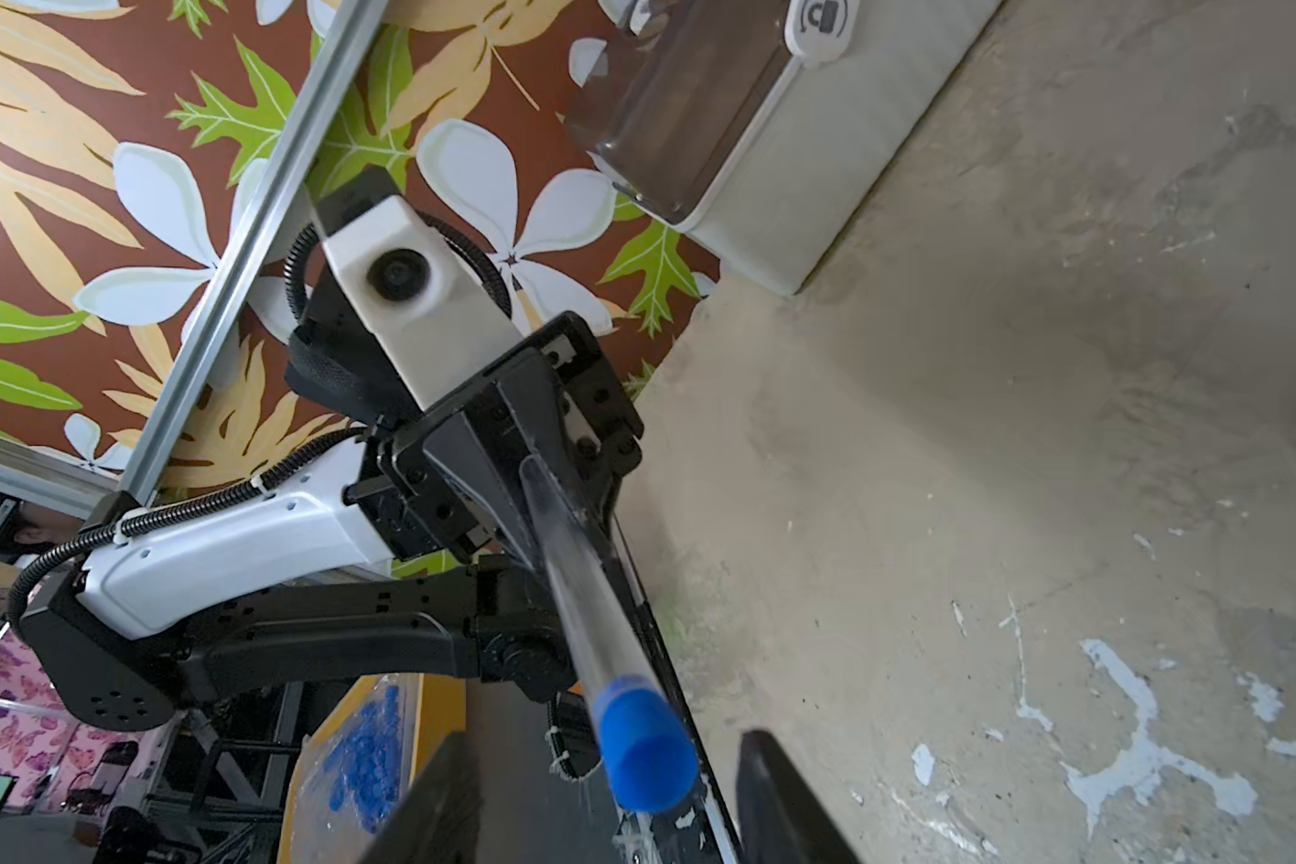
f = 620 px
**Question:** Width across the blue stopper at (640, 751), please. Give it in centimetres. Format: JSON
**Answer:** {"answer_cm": 1.3}

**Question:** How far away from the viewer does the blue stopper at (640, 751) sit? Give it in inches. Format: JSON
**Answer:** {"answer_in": 3.4}

